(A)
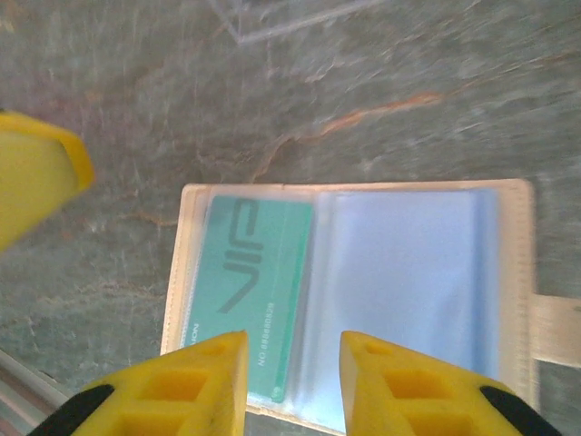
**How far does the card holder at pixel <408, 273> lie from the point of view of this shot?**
That's 14.2 centimeters.

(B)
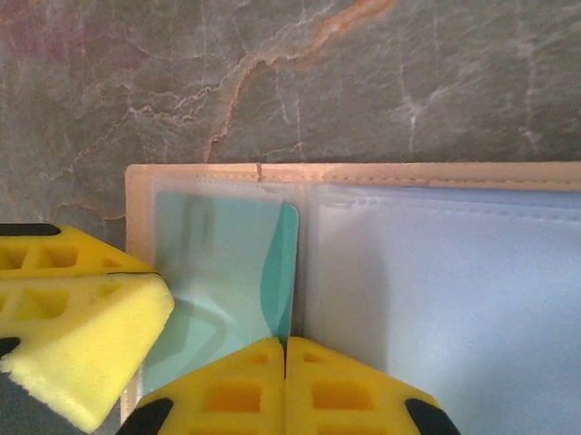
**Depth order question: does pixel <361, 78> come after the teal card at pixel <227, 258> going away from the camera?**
No.

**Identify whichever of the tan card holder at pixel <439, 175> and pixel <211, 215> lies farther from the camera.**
Looks like pixel <211, 215>.

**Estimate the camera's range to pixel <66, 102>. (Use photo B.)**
Roughly 15.5 centimeters.

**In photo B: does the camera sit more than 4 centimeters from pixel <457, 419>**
Yes.

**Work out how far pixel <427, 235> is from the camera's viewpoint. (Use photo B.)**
7.5 centimeters or so.

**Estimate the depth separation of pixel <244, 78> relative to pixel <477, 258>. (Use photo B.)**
Looks like 3.0 centimeters.

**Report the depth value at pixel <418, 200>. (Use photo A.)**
14.8 centimeters or so.

